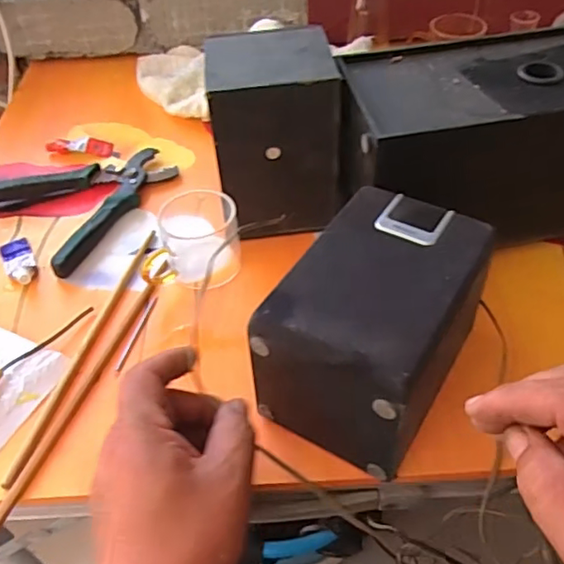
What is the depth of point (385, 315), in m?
0.31
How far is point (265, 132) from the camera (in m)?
0.42
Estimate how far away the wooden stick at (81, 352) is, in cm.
42.5
